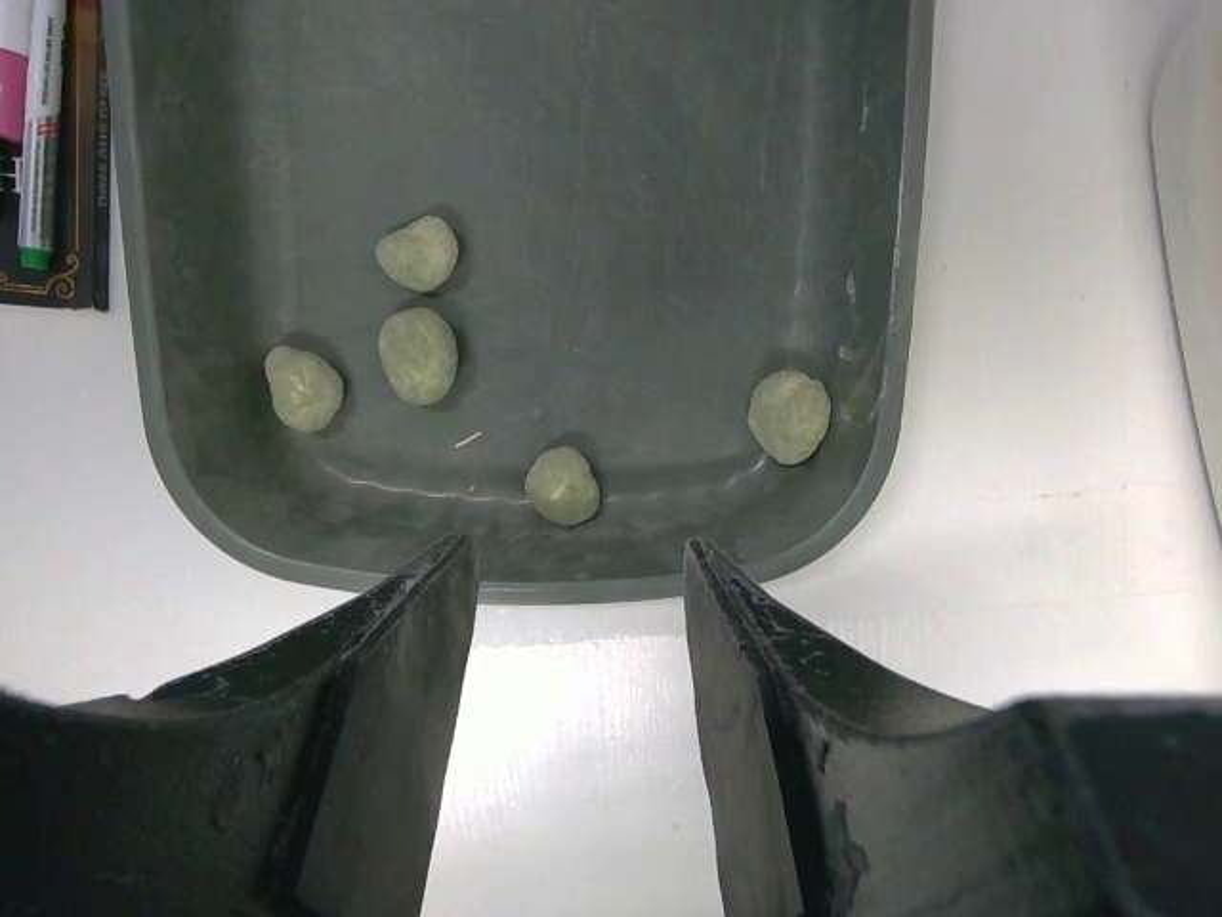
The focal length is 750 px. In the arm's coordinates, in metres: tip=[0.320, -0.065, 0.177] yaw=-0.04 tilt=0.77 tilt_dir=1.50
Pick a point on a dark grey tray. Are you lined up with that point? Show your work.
Dark grey tray: at (676, 182)
Going straight down, the gripper lands at: (606, 470)
Gap right in the image ≈ 0.027 m
Gap up in the image ≈ 0.116 m
Image right, in the arm's axes = (cos(yaw), sin(yaw)) = (cos(-0.04), sin(-0.04)) = (0.999, -0.040)
Image up, in the arm's axes = (-sin(yaw), cos(yaw)) = (0.040, 0.999)
Move = gap right × image right + gap up × image up = 0.027 × (0.999, -0.040) + 0.116 × (0.040, 0.999) = (0.032, 0.115) m
New position = tip + move = (0.320, -0.065) + (0.032, 0.115) = (0.352, 0.050) m
Distance to move = √(0.032² + 0.115²) = 0.119 m
Lined up (within 0.02 m)? 0.119 ≥ 0.02, so no
